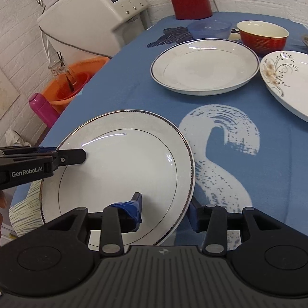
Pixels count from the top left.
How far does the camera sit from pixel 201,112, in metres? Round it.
0.23
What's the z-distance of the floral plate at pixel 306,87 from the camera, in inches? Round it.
7
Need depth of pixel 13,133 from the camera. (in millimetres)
602
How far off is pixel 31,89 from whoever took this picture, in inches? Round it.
28
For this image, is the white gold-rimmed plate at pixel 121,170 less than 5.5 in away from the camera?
No
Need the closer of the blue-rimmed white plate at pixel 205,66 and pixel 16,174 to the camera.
pixel 16,174
